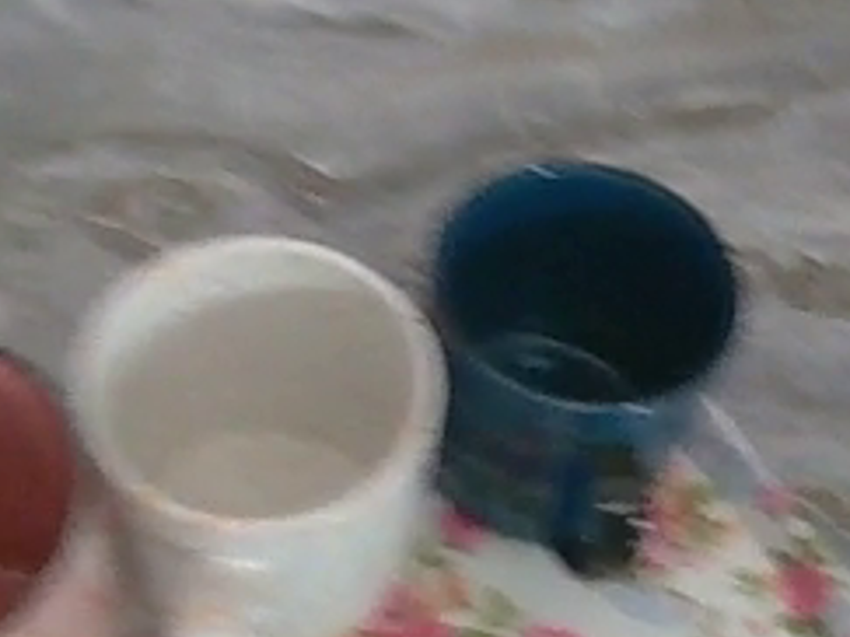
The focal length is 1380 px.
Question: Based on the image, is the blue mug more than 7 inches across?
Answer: no

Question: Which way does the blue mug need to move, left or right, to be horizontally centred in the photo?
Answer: left

